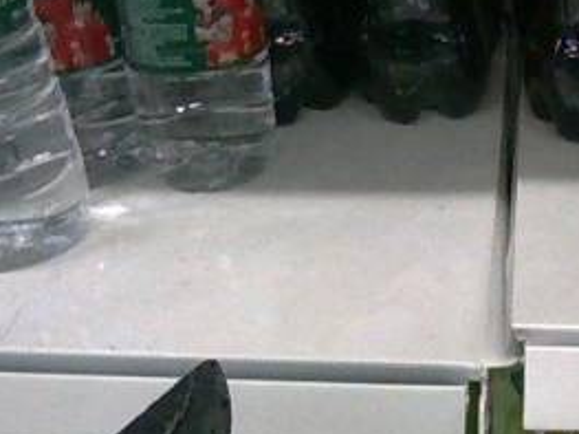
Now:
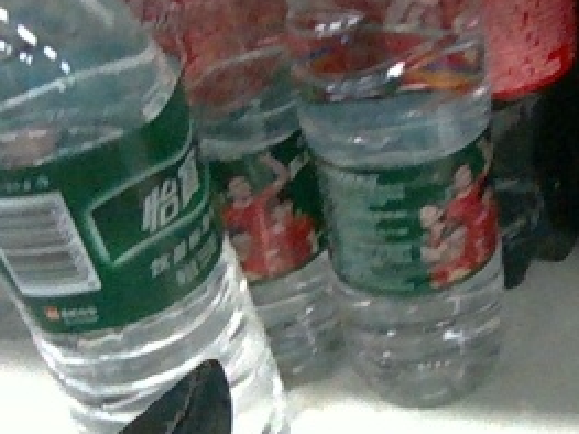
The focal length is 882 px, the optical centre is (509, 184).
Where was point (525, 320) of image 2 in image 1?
[296, 144]
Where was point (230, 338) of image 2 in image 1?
[33, 74]
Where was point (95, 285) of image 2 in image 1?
out of view
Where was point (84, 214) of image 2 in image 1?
out of view
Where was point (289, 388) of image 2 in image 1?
[91, 186]
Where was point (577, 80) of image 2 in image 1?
out of view
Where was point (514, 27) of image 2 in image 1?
out of view
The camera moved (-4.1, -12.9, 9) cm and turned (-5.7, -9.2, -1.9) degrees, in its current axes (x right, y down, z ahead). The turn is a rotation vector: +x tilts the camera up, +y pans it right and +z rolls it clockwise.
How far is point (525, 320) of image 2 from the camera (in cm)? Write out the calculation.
In image 1: (296, 144)
Lens distortion: small
Without the rotation = (296, 144) rotated by (5.7, 9.2, 1.9) degrees = (443, 53)
Parallax in y = 53 - 320 = -267 px
Pixels from centre = 53 - 184 = -131 px
Depth = (focal length · move down - pixels from centre · move ahead) / parallax = (882 · (-12.9) - (-131) · 9) / (-267) = (-11377.8 - (-1179)) / (-267) = -10198.8 / (-267) = 38.2 cm
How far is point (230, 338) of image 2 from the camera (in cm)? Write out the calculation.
In image 1: (33, 74)
Lens distortion: small
Without the rotation = (33, 74) rotated by (5.7, 9.2, 1.9) degrees = (201, -19)
Parallax in y = -19 - 338 = -357 px
Pixels from centre = -19 - 184 = -203 px
Depth = (focal length · move down - pixels from centre · move ahead) / parallax = (882 · (-12.9) - (-203) · 9) / (-357) = (-11377.8 - (-1827)) / (-357) = -9550.8 / (-357) = 26.8 cm
